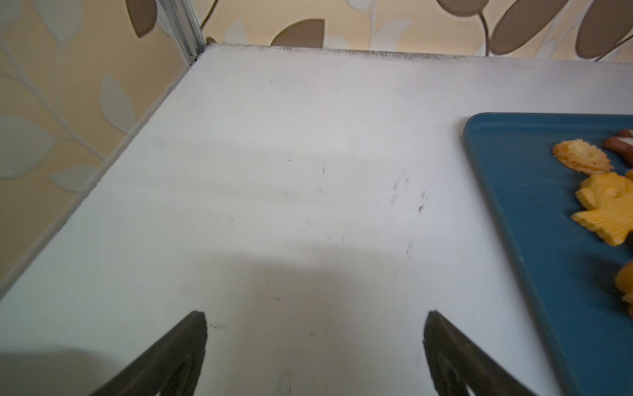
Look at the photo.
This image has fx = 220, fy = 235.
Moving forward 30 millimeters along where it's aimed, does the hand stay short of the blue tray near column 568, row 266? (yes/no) yes
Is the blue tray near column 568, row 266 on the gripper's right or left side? right
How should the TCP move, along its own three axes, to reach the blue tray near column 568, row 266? right 182 millimeters / down 25 millimeters / forward 58 millimeters
